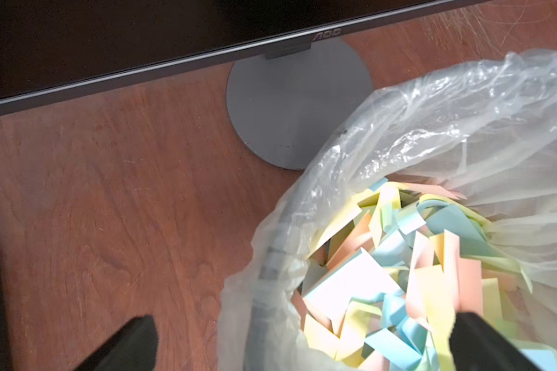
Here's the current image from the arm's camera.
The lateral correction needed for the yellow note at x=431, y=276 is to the right.
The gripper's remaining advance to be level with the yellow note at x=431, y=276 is 97 millimeters.
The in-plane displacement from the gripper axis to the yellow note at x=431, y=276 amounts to 87 millimeters right and 94 millimeters down.
